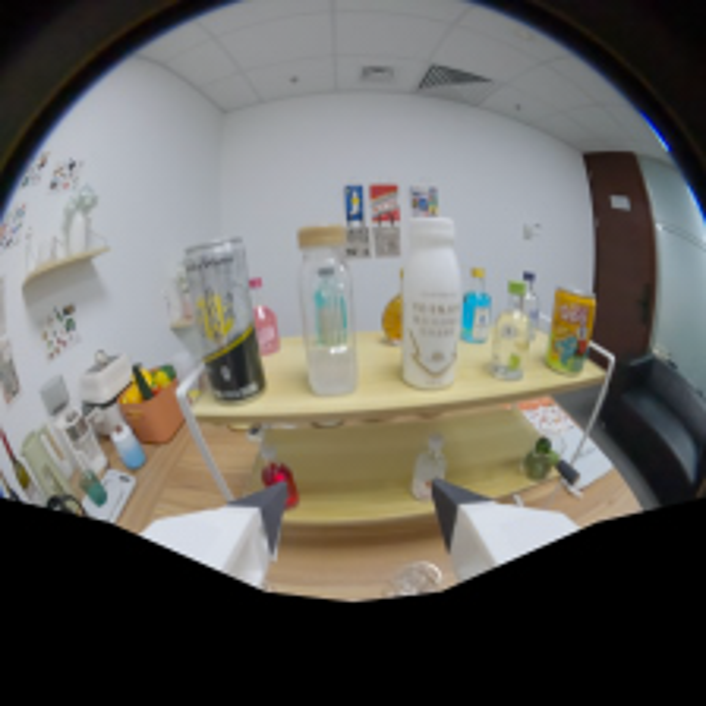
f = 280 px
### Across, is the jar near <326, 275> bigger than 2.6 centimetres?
yes

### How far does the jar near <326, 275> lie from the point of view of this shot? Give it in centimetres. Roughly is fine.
21 centimetres

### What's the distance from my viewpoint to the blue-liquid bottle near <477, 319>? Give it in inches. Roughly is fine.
13 inches

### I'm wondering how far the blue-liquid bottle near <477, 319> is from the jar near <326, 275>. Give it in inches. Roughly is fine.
9 inches

